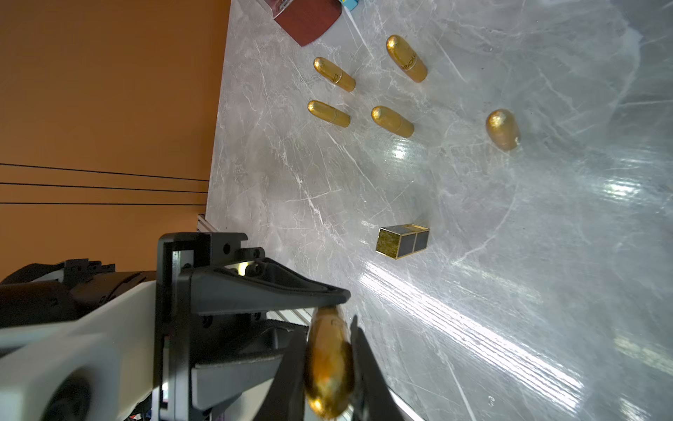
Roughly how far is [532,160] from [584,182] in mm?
38

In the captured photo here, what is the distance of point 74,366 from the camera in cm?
7.6

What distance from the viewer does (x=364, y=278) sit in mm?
327

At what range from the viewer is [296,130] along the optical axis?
42.8cm

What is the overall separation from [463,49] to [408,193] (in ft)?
0.49

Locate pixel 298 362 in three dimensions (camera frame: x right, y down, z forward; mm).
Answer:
(-10, 46, 74)

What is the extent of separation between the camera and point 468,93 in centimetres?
24.4

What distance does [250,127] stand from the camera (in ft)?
1.77

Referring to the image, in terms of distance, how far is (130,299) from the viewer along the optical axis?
0.362ft

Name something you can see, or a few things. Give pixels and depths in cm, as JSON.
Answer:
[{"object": "gold-and-black case", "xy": [402, 240], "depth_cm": 21.8}]

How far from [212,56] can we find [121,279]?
67.2 cm

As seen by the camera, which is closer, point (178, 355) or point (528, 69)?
point (178, 355)

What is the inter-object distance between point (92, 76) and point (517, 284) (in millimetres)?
811

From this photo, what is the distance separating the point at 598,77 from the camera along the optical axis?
18.4 centimetres

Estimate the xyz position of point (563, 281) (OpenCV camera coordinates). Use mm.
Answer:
(194, 59, 195)

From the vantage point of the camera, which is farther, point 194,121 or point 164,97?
point 194,121

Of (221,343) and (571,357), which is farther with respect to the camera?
(571,357)

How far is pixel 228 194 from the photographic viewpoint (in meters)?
0.61
